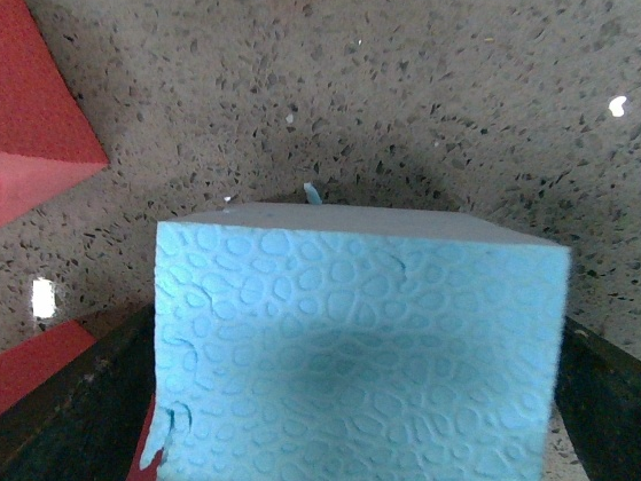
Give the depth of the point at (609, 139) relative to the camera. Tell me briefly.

The point at (609, 139) has a depth from the camera of 120mm.

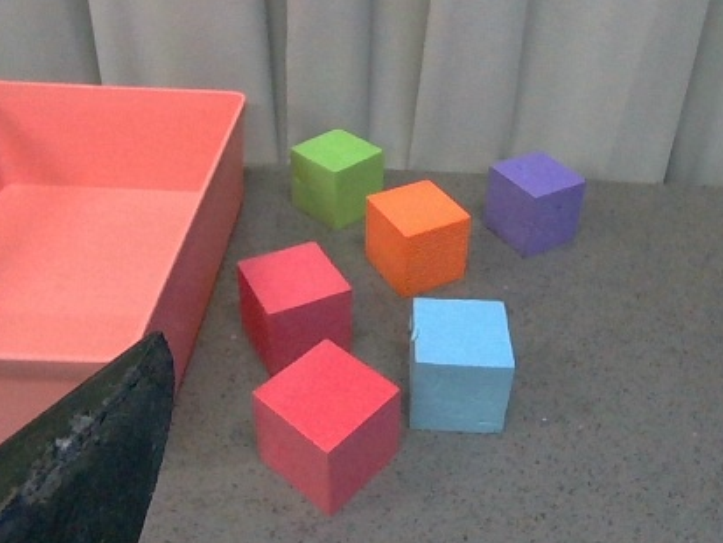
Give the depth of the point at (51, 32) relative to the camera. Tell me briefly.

The point at (51, 32) has a depth from the camera of 657mm.

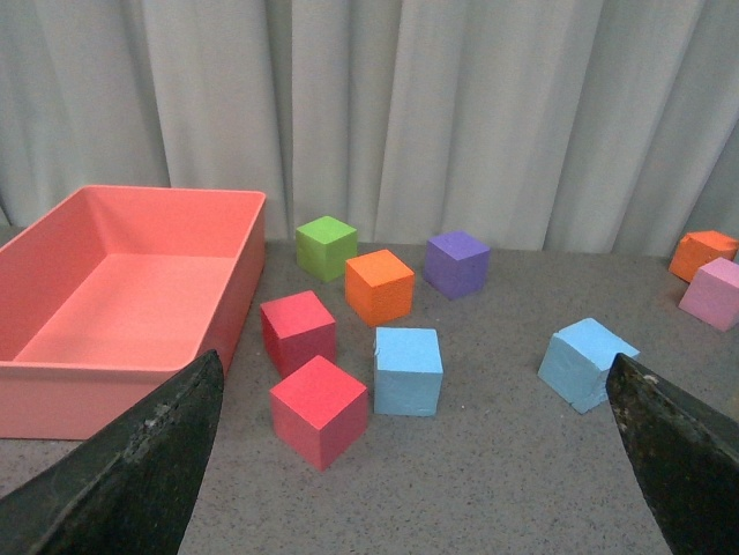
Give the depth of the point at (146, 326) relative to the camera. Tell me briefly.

The point at (146, 326) has a depth from the camera of 534mm.

